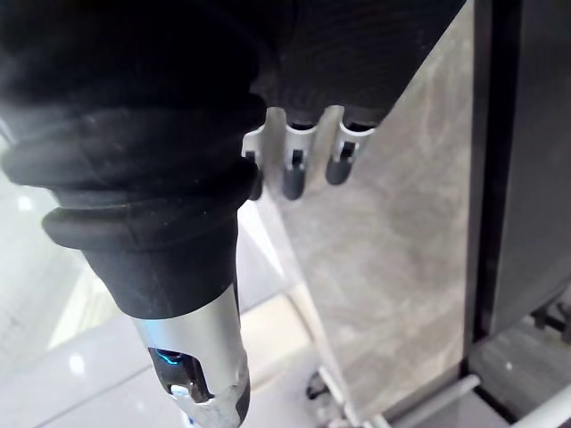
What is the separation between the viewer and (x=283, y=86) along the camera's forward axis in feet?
0.257

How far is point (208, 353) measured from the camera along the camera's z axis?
83 mm

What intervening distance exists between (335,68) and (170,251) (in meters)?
0.062

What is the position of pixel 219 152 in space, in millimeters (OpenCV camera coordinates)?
(-12, -15, 58)

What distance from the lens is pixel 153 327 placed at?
0.244ft

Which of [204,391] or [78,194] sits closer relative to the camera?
[78,194]

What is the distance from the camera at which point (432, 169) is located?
0.234 m

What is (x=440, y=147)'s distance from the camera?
0.228m

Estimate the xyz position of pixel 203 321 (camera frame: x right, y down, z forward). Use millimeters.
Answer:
(-21, 27, 77)

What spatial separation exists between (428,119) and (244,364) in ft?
0.715

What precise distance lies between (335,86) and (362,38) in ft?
0.049

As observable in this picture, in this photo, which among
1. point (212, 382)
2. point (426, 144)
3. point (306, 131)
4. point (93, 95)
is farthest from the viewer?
point (426, 144)

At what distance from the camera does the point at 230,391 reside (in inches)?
3.73

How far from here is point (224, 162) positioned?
61mm

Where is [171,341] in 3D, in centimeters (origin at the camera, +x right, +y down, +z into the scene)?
(-3.0, 3.3, 7.7)

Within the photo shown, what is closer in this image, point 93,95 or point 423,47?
point 93,95

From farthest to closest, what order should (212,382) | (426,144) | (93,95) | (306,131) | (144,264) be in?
1. (426,144)
2. (306,131)
3. (212,382)
4. (144,264)
5. (93,95)

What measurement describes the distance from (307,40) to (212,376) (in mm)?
99

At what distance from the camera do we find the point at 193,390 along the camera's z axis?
0.089 meters

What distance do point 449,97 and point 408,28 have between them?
0.189 m

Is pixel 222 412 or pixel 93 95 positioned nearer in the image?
pixel 93 95

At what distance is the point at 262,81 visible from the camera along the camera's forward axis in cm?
6.4

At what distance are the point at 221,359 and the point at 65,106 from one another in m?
0.078
